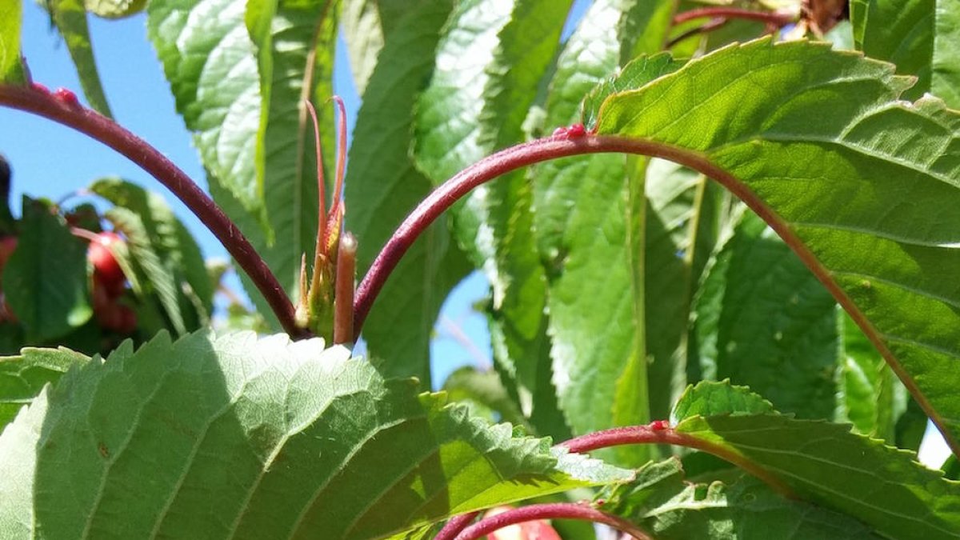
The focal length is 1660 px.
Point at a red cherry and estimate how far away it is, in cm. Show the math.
Pixel: (106, 263)
Endpoints: (100, 233), (114, 297)
Span in the image = √((114 - 100)² + (297 - 233)²) = 66 px
Physical span ≈ 2.4 cm
Distance from the camera = focal length × physical span / span in the image = 1660 × 2.4 / 66 = 60.4 cm
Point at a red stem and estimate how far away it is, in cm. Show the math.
Pixel: (668, 439)
Endpoints: (557, 445), (793, 493)
Span in the image = √((793 - 557)² + (493 - 445)²) = 241 px
Physical span ≈ 3.5 cm
Distance from the camera = focal length × physical span / span in the image = 1660 × 3.5 / 241 = 24.1 cm
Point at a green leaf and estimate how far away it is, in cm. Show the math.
Pixel: (721, 507)
Endpoints: (604, 494), (874, 536)
Span in the image = √((874 - 604)² + (536 - 494)²) = 273 px
Physical span ≈ 4.0 cm
Distance from the camera = focal length × physical span / span in the image = 1660 × 4.0 / 273 = 24.3 cm
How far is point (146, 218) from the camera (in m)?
0.615
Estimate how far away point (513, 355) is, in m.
0.333
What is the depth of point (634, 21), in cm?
30.4
